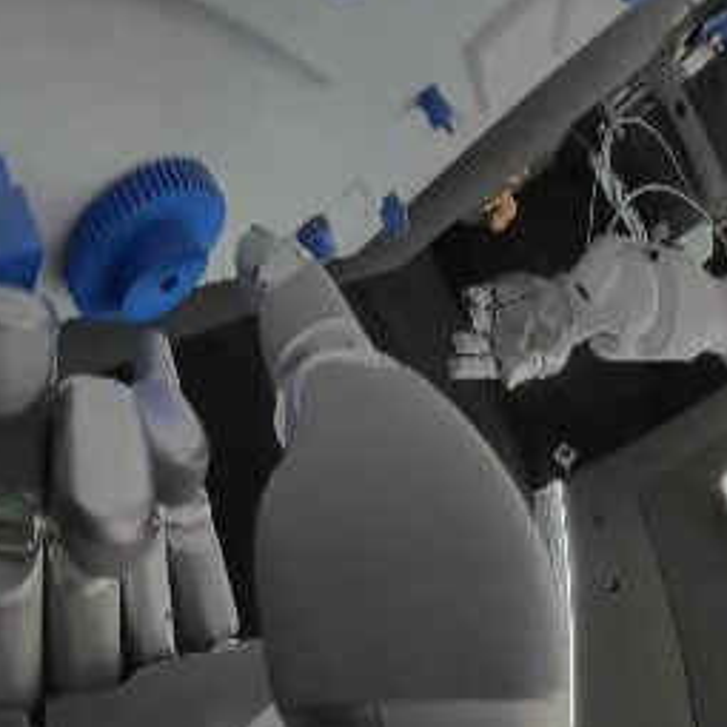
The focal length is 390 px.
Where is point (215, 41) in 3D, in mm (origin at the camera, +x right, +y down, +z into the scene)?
(-30, -63, 76)

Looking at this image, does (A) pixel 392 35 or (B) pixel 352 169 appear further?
(B) pixel 352 169

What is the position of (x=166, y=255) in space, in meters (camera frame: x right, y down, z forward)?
(-0.058, -0.028, 0.104)

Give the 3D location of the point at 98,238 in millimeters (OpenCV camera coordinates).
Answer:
(-71, -31, 88)

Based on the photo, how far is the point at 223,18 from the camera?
0.07 m

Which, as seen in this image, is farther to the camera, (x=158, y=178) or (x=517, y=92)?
(x=517, y=92)

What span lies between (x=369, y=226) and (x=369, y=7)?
244 millimetres

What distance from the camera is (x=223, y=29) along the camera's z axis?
75 millimetres

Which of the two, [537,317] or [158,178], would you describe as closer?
[158,178]

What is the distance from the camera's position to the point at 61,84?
0.172 feet

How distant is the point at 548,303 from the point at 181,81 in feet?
1.34

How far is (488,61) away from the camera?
19.6 cm

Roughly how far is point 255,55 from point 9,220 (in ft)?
0.23

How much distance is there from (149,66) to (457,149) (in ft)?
1.00

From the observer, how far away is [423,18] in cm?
12.7

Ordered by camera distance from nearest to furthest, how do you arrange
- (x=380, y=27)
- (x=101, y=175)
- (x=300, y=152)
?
(x=101, y=175)
(x=380, y=27)
(x=300, y=152)

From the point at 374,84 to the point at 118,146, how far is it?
0.10 meters

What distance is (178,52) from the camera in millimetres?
71

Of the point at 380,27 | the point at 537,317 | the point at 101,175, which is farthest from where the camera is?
the point at 537,317

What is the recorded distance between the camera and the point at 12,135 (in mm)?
50

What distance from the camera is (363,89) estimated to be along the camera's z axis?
0.472ft

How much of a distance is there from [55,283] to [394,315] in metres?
1.78

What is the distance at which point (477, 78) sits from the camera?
0.21 metres
